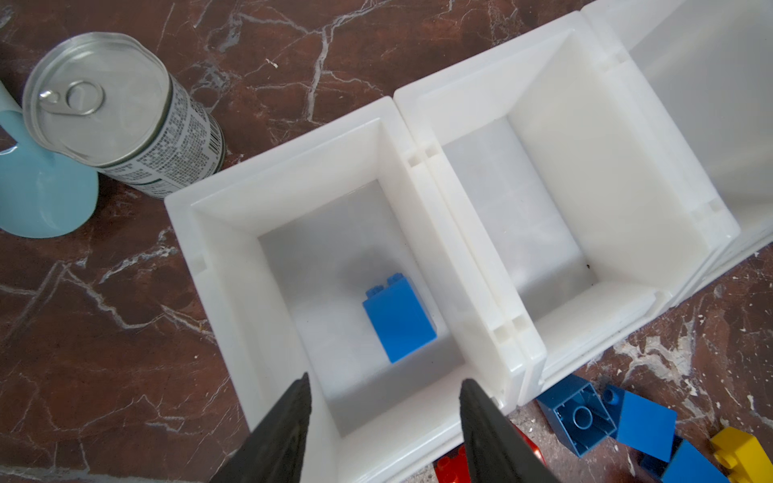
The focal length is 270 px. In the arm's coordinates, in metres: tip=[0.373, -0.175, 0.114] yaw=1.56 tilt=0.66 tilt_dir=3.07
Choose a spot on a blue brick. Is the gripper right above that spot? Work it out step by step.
Blue brick: pixel (393, 306)
Where the gripper would land: (375, 346)
Offset right in the image ≈ 0.010 m
Offset up in the image ≈ 0.027 m
Image right, in the arm's axes = (cos(yaw), sin(yaw)) = (cos(1.56), sin(1.56)) = (0.011, 1.000)
Image up, in the arm's axes = (-sin(yaw), cos(yaw)) = (-1.000, 0.011)
Move = offset right × image right + offset up × image up = 0.010 × (0.011, 1.000) + 0.027 × (-1.000, 0.011) = (-0.027, 0.010) m
New position = tip + move = (0.373, -0.175) + (-0.027, 0.010) = (0.346, -0.165) m
Length of the move = √((-0.027)² + 0.010²) = 0.029 m
Lined up (within 0.02 m)? 0.029 ≥ 0.02, so no
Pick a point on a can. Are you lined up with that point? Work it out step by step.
Can: pixel (111, 113)
Where the gripper would land: (375, 346)
Offset right in the image ≈ -0.152 m
Offset up in the image ≈ 0.127 m
Image right, in the arm's axes = (cos(yaw), sin(yaw)) = (cos(1.56), sin(1.56)) = (0.011, 1.000)
Image up, in the arm's axes = (-sin(yaw), cos(yaw)) = (-1.000, 0.011)
Move = offset right × image right + offset up × image up = -0.152 × (0.011, 1.000) + 0.127 × (-1.000, 0.011) = (-0.129, -0.151) m
New position = tip + move = (0.373, -0.175) + (-0.129, -0.151) = (0.244, -0.326) m
Length of the move = √((-0.129)² + (-0.151)²) = 0.199 m
Lined up (within 0.02 m)? 0.199 ≥ 0.02, so no
